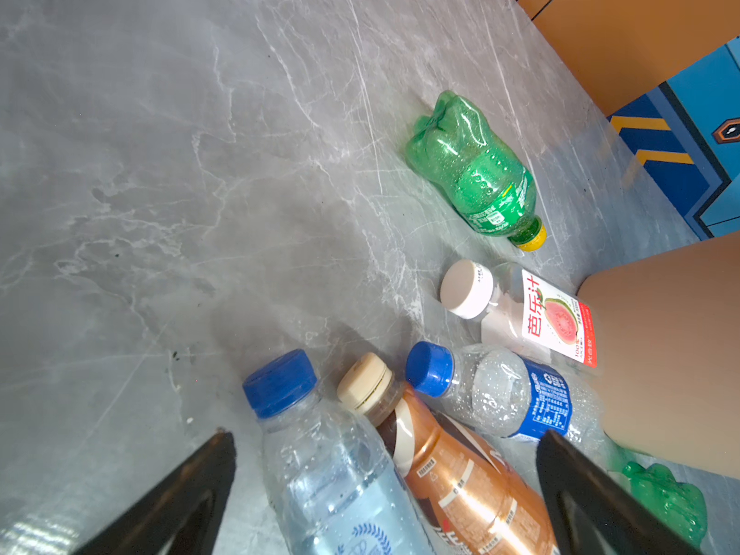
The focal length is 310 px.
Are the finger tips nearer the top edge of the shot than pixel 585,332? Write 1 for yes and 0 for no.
0
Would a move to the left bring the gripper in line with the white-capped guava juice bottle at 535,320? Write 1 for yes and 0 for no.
0
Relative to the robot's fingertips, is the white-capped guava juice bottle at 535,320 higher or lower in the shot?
higher
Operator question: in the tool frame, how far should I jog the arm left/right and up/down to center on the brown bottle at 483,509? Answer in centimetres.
5.3 cm to the right, then 9.3 cm down
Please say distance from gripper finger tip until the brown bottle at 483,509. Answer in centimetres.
roughly 11.2 cm
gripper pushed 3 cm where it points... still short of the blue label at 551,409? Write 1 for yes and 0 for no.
1
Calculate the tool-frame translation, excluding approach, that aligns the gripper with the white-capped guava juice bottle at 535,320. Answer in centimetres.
11.5 cm to the right, then 4.8 cm down
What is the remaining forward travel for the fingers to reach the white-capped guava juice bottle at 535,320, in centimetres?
roughly 13.2 cm
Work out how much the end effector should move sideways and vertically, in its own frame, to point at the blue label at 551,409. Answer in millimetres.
112 mm to the right, then 83 mm down
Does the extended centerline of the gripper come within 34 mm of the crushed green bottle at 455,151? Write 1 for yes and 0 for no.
0
